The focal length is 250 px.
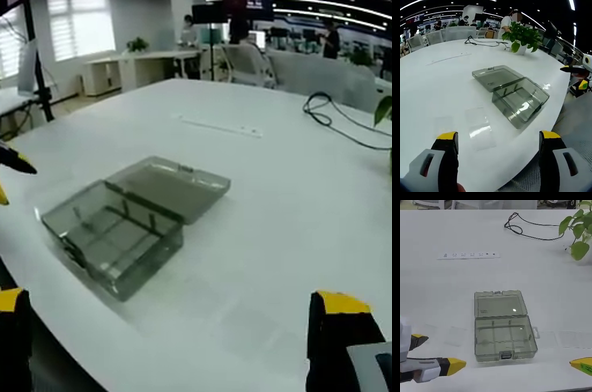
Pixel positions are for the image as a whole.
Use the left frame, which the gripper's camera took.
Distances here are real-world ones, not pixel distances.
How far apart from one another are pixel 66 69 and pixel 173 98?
455.1cm

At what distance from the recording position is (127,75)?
3.55 m

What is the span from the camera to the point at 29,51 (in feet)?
2.26

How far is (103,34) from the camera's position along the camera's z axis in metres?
4.30

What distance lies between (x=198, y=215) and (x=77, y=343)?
20.8cm

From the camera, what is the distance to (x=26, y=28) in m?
0.69

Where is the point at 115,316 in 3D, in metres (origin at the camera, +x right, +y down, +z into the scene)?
(-0.082, 0.129, 0.227)

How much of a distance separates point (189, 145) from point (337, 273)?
409 millimetres

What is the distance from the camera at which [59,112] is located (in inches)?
139.94

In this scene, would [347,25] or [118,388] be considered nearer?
[118,388]

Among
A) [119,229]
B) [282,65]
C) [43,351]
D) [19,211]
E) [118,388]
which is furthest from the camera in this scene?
[282,65]

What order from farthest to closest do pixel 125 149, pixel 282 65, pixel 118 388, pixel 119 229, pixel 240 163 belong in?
pixel 282 65
pixel 125 149
pixel 240 163
pixel 119 229
pixel 118 388

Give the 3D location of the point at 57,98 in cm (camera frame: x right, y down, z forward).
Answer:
(-279.5, -198.3, 412.9)

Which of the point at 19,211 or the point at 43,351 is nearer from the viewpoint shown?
the point at 43,351

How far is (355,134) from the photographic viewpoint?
2.035 ft

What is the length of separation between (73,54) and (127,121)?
4820mm

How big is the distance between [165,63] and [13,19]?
3212 mm

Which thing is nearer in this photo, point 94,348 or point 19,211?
point 94,348

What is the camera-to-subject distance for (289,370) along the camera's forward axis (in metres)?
0.17

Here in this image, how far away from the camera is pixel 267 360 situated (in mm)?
187

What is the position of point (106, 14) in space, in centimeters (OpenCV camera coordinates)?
(-192.9, -410.3, 412.8)

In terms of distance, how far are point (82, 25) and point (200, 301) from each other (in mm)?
5702

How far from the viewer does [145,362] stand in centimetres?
18.8
